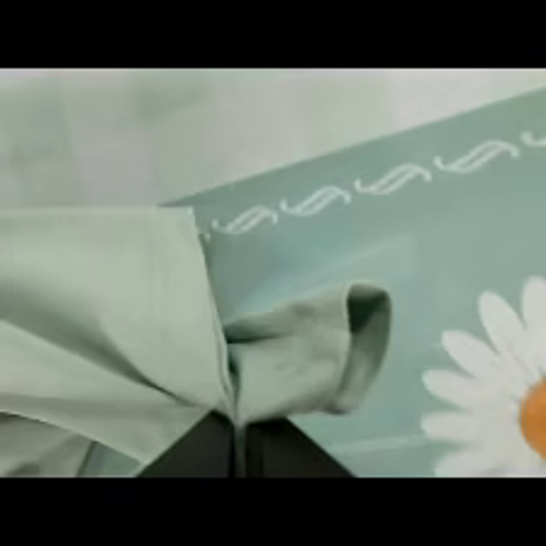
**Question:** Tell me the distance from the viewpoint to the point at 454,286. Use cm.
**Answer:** roughly 26.1 centimetres

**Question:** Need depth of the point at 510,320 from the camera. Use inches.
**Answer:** roughly 10.1 inches

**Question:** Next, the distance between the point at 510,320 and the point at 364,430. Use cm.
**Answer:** roughly 8.8 centimetres

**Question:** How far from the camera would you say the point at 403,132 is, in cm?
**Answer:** roughly 25.9 centimetres

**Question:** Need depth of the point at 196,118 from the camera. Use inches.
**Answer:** roughly 11.3 inches

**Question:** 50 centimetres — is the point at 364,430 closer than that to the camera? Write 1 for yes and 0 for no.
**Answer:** 1

